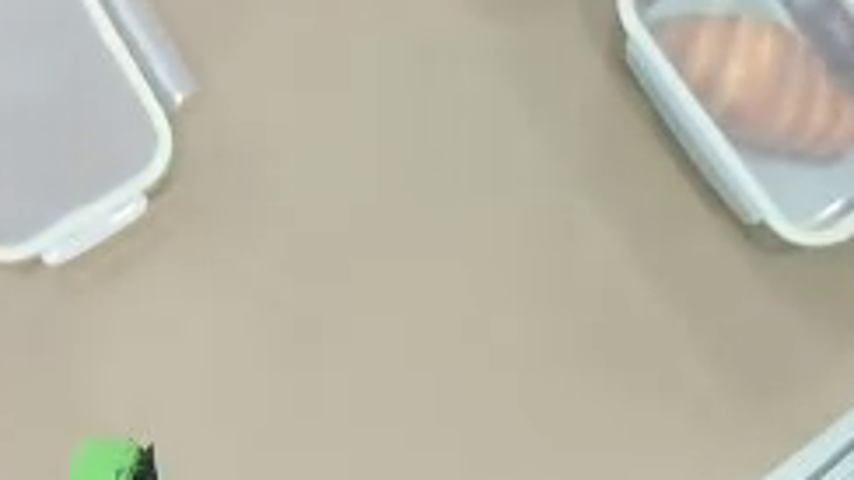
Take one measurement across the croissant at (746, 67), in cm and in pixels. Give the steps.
Physical span ≈ 11.7 cm
Edges: (697, 18), (835, 157)
Span in the image = √((835 − 697)² + (157 − 18)²) = 196 px
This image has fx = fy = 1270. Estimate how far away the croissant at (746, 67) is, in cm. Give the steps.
Depth = focal length × physical span ÷ span in the image = 1270 × 11.7 ÷ 196 = 75.8 cm
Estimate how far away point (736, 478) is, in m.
0.672
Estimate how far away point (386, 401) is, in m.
0.660
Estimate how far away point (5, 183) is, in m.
0.661
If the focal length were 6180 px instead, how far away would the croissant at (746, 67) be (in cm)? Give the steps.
Depth = focal length × physical span ÷ span in the image = 6180 × 11.7 ÷ 196 = 368.9 cm
